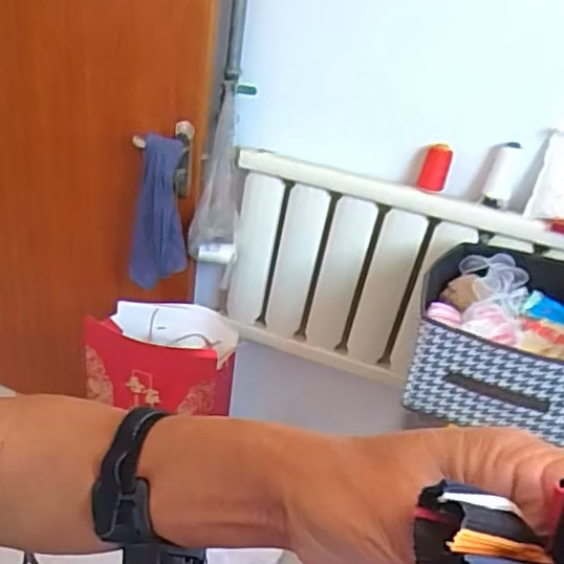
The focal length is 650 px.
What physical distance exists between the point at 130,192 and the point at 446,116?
81.1 centimetres

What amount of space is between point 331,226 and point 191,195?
34.3 centimetres

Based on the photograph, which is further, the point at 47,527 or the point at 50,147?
the point at 50,147

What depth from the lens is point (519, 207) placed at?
1.546 metres

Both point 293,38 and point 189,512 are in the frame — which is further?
point 293,38

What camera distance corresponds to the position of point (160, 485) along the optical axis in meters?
0.303

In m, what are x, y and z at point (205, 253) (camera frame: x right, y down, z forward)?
(-0.193, -0.070, 1.634)

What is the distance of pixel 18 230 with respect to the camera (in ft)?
6.740

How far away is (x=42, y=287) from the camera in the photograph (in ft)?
7.004

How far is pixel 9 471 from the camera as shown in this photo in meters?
0.331

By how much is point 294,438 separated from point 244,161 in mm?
1330

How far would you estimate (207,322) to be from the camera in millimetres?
1711

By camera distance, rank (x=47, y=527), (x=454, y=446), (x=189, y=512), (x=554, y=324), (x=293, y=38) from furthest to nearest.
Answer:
(x=293, y=38)
(x=554, y=324)
(x=47, y=527)
(x=189, y=512)
(x=454, y=446)

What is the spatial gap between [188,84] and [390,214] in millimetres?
557

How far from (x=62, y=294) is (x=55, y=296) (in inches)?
1.28

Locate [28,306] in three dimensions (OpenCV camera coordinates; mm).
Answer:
(-873, 82, 2171)

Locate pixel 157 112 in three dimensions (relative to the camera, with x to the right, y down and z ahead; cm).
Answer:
(-30.8, -41.0, 163.0)

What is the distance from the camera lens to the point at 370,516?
221mm

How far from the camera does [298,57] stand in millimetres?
1538

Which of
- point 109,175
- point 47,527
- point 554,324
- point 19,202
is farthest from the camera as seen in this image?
point 19,202

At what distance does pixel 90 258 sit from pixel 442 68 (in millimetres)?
1161

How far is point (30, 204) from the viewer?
6.474ft

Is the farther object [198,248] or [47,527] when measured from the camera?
[198,248]
